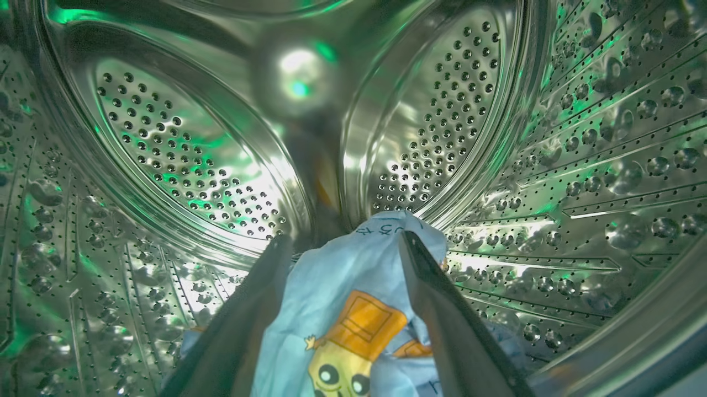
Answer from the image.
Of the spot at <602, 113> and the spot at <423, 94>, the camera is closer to the spot at <602, 113>.
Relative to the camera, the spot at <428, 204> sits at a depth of 15.8 inches.
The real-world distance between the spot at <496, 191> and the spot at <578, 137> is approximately 4.3 inches.
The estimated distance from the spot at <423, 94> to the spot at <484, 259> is 8.2 inches.
